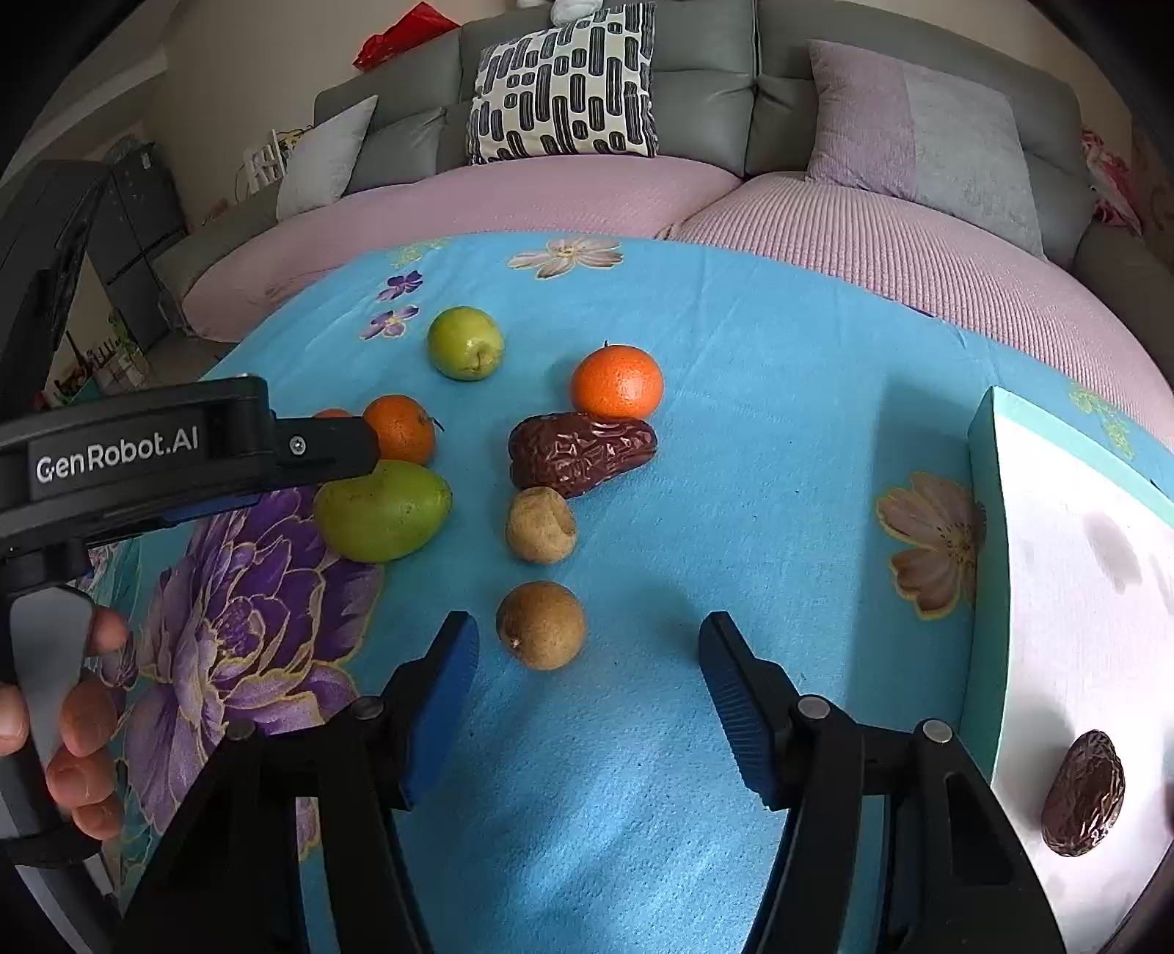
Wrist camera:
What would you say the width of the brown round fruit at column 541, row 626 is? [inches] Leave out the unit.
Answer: 0.9
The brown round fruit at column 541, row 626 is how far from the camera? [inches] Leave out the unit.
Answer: 4.5
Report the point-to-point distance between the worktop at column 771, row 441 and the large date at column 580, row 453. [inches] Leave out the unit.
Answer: 3.1
